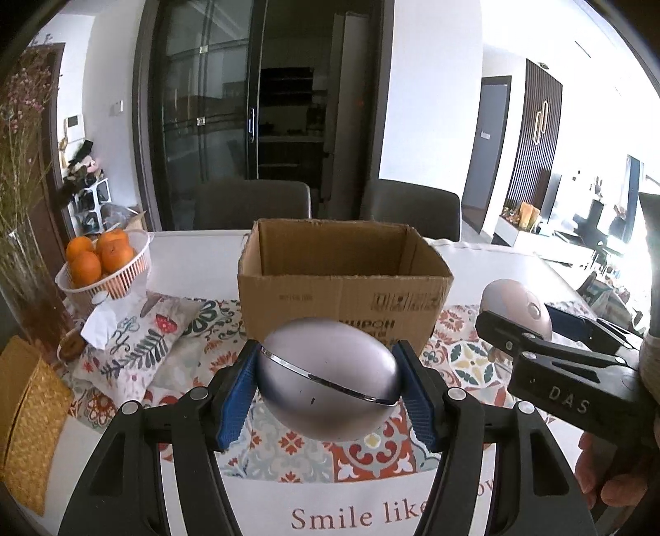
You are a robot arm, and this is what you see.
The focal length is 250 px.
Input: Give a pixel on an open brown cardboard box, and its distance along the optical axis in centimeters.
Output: (344, 289), 24.9 cm
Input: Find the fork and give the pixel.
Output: Not in frame.
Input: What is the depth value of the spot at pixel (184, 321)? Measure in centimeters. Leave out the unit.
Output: 34.8
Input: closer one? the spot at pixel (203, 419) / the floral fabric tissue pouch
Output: spot at pixel (203, 419)
